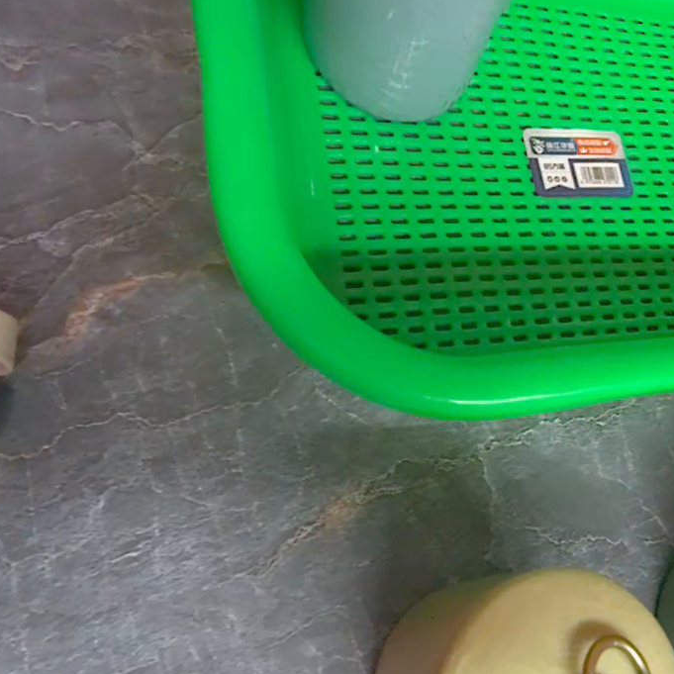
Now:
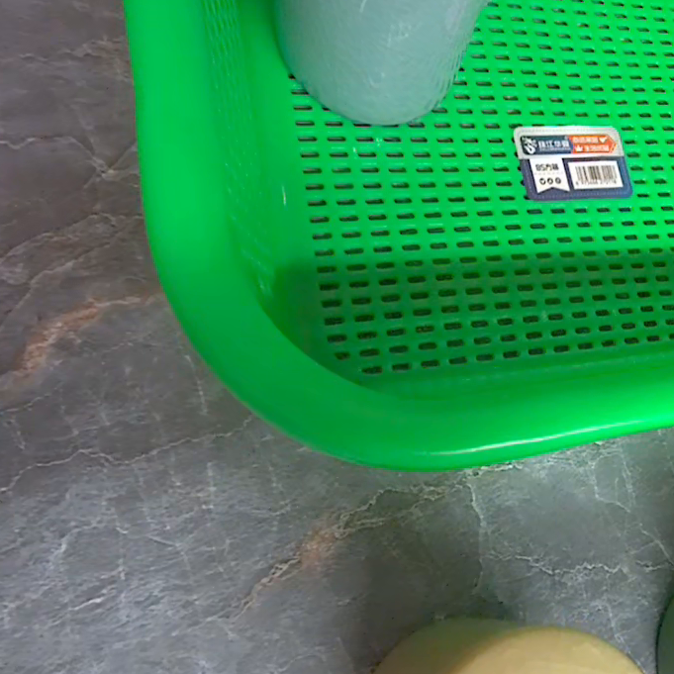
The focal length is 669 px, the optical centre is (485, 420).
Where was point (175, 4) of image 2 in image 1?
out of view
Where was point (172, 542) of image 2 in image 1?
[204, 502]
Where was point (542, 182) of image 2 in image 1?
[550, 180]
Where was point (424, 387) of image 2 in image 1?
[446, 353]
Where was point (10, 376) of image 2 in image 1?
[53, 342]
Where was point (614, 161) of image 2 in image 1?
[616, 163]
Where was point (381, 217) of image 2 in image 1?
[401, 206]
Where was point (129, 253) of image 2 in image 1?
[165, 231]
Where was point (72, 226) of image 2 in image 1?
[112, 204]
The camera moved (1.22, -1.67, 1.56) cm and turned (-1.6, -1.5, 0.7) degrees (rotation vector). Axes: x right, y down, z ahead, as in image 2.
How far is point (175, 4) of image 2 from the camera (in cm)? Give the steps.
In image 1: out of view, so can't triangulate
Estimated depth ≈ 16.5 cm
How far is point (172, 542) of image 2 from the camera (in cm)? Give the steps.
In image 1: (204, 502)
Lens distortion: small, but non-square pixels can throw off triangulation
Estimated depth ≈ 22.7 cm
